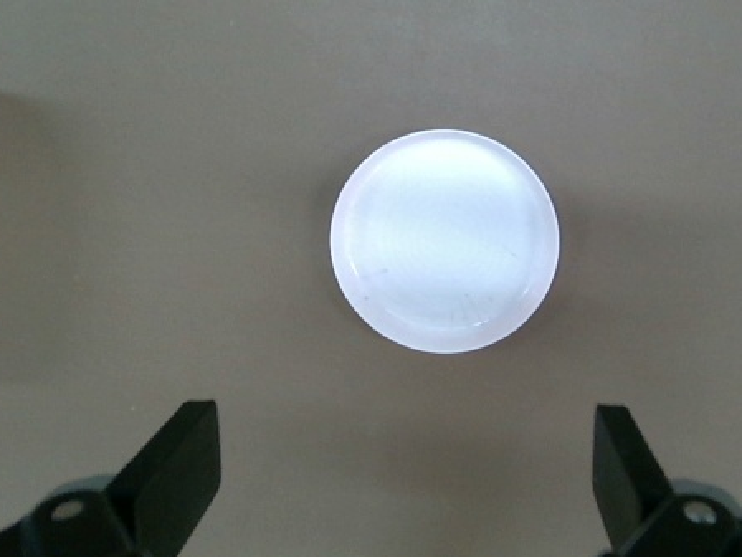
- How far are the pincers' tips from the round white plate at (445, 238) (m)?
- 0.365 m from the fingertips.
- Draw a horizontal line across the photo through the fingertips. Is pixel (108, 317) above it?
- Yes.
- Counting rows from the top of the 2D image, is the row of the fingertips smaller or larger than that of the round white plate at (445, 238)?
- The row number is larger for the fingertips.
